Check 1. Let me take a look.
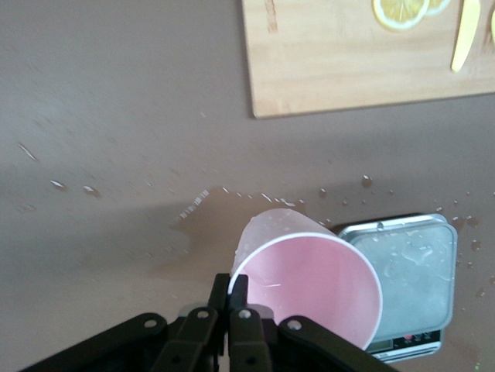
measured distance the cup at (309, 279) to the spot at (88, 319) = 291 millimeters
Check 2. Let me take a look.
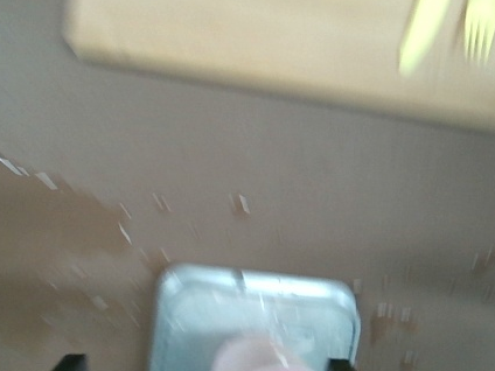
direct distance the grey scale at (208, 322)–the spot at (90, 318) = 94 millimeters
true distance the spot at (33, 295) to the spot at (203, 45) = 217 millimeters
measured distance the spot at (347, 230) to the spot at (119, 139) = 182 millimeters
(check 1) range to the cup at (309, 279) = 222 millimeters
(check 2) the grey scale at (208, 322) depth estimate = 296 millimeters
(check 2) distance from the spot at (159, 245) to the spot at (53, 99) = 126 millimeters
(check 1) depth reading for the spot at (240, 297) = 135 millimeters
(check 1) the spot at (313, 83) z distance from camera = 330 millimeters
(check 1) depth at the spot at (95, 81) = 310 millimeters
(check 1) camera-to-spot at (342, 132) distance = 355 millimeters
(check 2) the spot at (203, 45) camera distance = 320 millimeters
